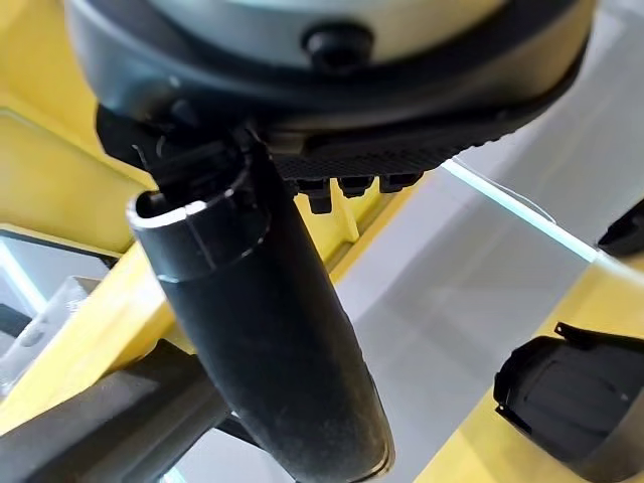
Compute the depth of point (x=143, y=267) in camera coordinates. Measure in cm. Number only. 20.2
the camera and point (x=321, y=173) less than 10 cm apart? Yes.
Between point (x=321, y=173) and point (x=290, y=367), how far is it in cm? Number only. 4.6
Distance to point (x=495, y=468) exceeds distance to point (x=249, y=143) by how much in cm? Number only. 32.3
